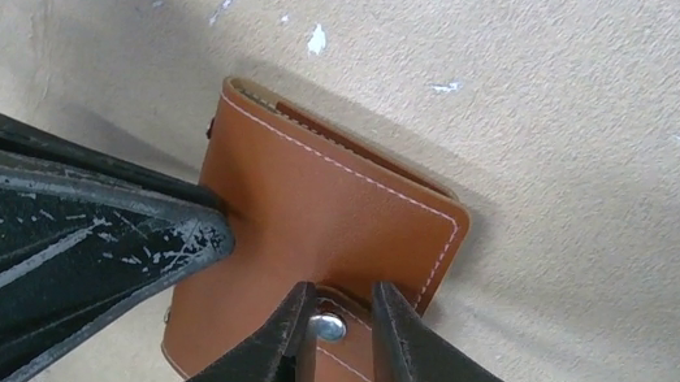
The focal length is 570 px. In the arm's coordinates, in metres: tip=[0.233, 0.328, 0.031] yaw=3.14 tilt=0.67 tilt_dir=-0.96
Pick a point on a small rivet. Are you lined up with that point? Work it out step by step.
Small rivet: pixel (328, 325)
Going straight down, the gripper lands at: (354, 279)
Error right in the image ≈ -0.006 m
Error up in the image ≈ -0.012 m
Image right, in the arm's axes = (cos(yaw), sin(yaw)) = (cos(3.14), sin(3.14)) = (-1.000, 0.002)
Image up, in the arm's axes = (-sin(yaw), cos(yaw)) = (-0.002, -1.000)
Move = error right × image right + error up × image up = -0.006 × (-1.000, 0.002) + (-0.012) × (-0.002, -1.000) = (0.006, 0.012) m
New position = tip + move = (0.233, 0.328) + (0.006, 0.012) = (0.239, 0.340) m
Distance to move = √(0.006² + 0.012²) = 0.013 m
Lined up (within 0.02 m)? 0.013 < 0.02, so yes
